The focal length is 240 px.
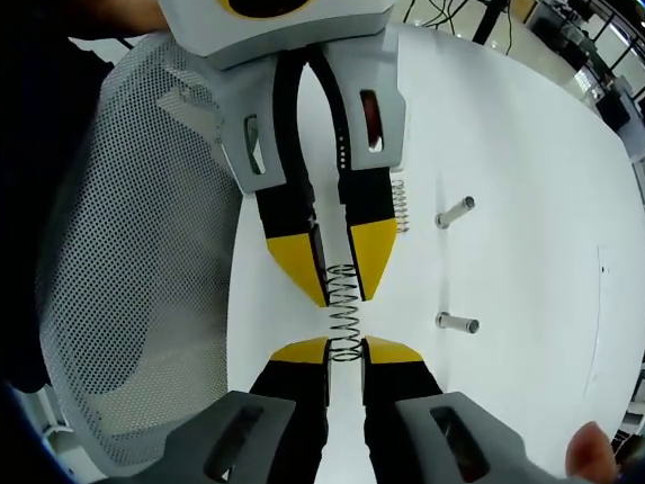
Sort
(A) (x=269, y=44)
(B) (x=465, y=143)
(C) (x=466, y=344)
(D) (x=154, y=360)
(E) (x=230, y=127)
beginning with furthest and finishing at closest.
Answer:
(B) (x=465, y=143) > (C) (x=466, y=344) > (D) (x=154, y=360) > (E) (x=230, y=127) > (A) (x=269, y=44)

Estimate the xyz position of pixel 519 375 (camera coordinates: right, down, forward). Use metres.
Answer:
(0.231, 0.163, 0.178)

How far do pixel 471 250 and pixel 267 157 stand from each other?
219mm

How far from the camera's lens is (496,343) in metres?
0.191

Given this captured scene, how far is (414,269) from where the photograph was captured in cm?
21.4

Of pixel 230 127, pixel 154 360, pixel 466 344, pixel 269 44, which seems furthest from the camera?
pixel 466 344

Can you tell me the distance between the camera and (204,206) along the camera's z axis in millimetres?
234

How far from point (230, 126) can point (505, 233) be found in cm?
28.4

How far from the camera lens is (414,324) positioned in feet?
0.664

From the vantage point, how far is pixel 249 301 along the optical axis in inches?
8.40

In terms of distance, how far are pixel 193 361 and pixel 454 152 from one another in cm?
37.5

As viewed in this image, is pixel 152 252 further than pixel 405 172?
No

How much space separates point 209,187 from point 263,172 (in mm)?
177

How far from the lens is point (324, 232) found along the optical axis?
225mm

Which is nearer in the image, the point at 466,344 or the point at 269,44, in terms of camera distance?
the point at 269,44

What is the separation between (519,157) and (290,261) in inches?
13.56

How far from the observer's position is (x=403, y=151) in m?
0.089

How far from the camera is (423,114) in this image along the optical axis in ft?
0.829

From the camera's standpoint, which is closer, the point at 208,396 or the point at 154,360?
the point at 154,360

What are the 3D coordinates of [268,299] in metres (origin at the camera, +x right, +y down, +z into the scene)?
(-0.050, 0.053, 0.213)

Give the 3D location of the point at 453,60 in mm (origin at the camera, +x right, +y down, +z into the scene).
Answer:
(224, -321, 283)

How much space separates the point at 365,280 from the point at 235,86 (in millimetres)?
105

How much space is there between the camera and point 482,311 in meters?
0.200
